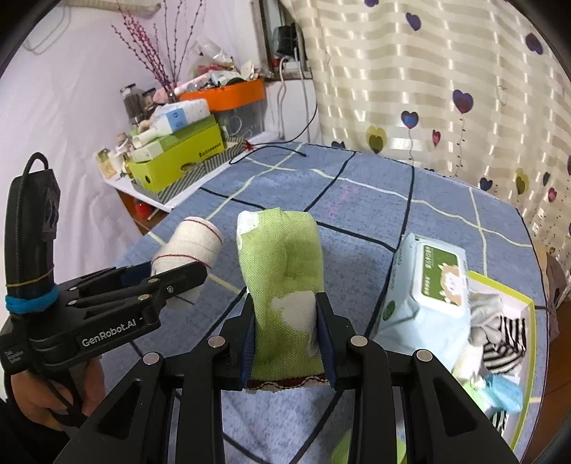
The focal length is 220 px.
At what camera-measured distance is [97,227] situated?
81.4 cm

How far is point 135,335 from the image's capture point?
87mm

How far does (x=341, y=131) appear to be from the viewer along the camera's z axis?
21.26 inches

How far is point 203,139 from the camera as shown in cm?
56.8

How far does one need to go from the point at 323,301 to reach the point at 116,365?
0.311m

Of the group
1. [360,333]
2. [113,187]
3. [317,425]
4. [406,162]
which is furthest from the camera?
[113,187]

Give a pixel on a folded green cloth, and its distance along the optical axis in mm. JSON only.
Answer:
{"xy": [281, 271], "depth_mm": 120}

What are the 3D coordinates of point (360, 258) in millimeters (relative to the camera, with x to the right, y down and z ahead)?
(107, 22, 295)

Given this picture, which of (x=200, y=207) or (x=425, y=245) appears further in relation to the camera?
(x=200, y=207)

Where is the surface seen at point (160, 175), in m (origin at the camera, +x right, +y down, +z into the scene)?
(-0.325, -0.176, 0.490)

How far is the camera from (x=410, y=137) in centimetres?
43.9

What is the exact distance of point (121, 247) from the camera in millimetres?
970

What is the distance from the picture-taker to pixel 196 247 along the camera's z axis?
16.8 centimetres

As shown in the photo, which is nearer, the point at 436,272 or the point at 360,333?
the point at 436,272

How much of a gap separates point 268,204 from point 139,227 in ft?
3.249

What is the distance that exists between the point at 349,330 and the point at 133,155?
0.682 m

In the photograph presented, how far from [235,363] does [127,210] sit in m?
1.208

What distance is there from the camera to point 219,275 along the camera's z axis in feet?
0.998
